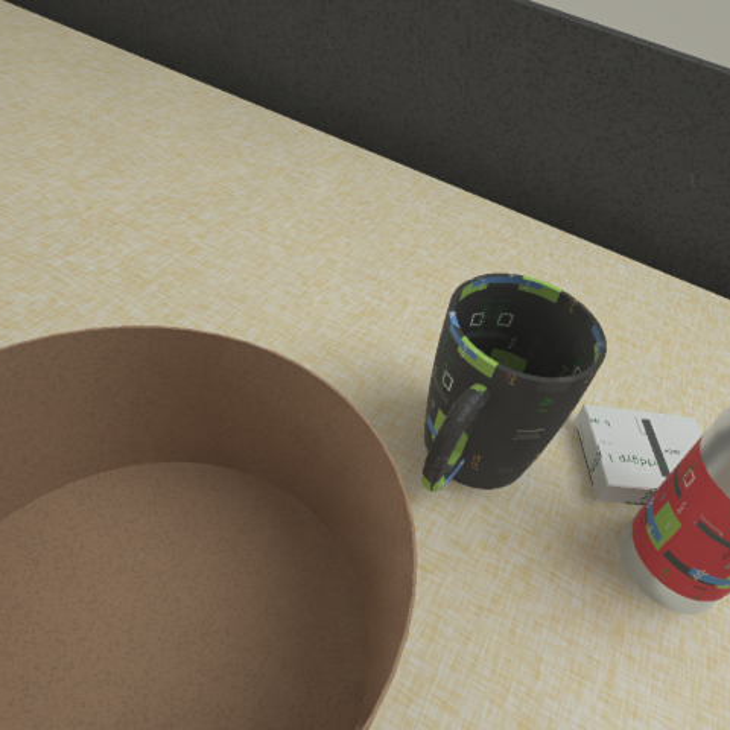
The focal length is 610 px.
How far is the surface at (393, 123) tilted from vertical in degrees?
0 deg.

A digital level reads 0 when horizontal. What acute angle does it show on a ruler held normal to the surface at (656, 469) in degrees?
90 deg.

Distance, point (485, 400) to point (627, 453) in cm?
13 centimetres.

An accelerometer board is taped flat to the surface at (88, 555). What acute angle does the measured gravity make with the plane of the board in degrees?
90 deg.

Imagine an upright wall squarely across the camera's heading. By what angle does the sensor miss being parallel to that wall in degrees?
44 deg.

